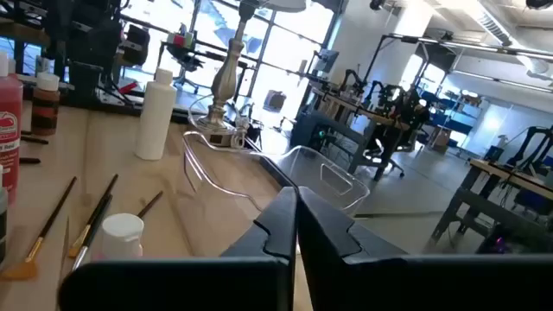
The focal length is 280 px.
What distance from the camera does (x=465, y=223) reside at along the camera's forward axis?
2646 millimetres

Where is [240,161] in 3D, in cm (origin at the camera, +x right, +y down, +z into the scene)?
(-7.9, 1.6, 64.7)

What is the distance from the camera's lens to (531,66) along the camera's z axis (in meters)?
4.702

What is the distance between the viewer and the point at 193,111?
0.773 meters

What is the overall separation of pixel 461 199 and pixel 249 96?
3.511 metres

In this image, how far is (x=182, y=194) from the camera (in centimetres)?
43.9

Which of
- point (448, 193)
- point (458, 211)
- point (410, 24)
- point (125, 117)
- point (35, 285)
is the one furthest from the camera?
point (410, 24)

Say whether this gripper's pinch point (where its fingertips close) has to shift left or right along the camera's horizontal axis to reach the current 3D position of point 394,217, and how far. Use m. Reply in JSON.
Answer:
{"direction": "right", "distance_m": 1.205}

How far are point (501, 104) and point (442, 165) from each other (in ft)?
4.709

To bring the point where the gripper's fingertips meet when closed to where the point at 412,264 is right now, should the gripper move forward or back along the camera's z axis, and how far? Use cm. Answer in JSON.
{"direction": "back", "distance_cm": 7.4}

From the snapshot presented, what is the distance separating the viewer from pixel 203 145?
25.91 inches

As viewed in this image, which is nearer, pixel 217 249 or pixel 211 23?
pixel 217 249

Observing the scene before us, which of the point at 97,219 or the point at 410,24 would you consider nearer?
the point at 97,219

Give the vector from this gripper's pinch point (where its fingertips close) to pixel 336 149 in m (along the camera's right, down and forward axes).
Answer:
(0.852, -0.091, 3.843)

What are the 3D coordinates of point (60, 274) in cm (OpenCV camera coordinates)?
(-19.5, 10.9, 25.2)

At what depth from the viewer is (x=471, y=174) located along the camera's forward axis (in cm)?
256.1

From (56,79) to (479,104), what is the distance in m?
6.150

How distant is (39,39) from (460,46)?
613.6 centimetres

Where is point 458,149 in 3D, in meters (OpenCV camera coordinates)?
(3.413, -0.095, 5.189)

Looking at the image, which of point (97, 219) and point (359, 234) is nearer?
point (359, 234)

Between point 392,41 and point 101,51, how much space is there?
5070 millimetres

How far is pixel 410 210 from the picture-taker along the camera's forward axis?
3.196 m

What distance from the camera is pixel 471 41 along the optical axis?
16.492ft

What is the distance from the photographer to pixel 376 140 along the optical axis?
3.812 meters

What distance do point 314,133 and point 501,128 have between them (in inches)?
142.78

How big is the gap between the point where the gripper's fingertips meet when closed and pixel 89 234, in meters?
0.292

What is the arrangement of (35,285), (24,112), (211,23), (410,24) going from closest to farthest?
1. (35,285)
2. (24,112)
3. (211,23)
4. (410,24)
